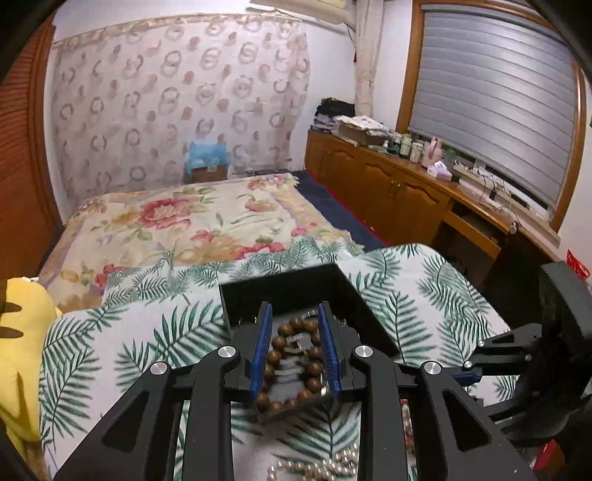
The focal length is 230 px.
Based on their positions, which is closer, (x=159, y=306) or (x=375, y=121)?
(x=159, y=306)

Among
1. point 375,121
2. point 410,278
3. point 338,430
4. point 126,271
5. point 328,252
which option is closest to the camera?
point 338,430

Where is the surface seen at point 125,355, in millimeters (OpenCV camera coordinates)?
(-180, 110, 172)

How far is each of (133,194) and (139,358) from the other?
1193mm

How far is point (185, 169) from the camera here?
169.0 cm

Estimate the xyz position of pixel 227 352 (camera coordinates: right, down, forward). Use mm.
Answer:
(-25, 37, 75)

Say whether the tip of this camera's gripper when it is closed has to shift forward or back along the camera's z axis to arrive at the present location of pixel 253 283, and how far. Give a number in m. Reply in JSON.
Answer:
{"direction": "forward", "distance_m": 0.086}

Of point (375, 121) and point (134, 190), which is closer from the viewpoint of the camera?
point (134, 190)

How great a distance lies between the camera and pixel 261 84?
1538mm

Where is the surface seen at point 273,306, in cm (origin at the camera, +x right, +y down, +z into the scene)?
(-2.4, 5.8, 24.0)

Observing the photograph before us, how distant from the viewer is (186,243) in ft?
2.482

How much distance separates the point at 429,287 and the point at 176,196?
3.808 ft

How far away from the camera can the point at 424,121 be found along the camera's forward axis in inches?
55.11

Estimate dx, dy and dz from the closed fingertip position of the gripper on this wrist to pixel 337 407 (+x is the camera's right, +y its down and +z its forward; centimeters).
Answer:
(3.9, 11.0, 4.3)

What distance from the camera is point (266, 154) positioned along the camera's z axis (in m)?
1.948

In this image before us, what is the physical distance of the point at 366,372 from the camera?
0.222 feet

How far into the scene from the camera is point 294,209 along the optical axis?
1074mm

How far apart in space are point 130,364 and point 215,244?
63.3 cm

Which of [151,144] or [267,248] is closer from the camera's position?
[267,248]

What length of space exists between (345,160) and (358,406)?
5.927ft

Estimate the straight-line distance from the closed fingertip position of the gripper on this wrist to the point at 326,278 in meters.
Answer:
0.126

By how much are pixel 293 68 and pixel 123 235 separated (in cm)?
188.4

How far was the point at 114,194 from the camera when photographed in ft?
3.084

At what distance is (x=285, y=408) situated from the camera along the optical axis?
124 millimetres

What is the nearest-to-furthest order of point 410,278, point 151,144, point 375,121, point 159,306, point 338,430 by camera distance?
point 338,430
point 159,306
point 410,278
point 151,144
point 375,121

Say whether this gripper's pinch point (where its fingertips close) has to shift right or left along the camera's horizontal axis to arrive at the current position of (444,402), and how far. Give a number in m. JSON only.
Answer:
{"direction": "right", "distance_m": 0.045}

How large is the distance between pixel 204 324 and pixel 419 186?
4.535 ft
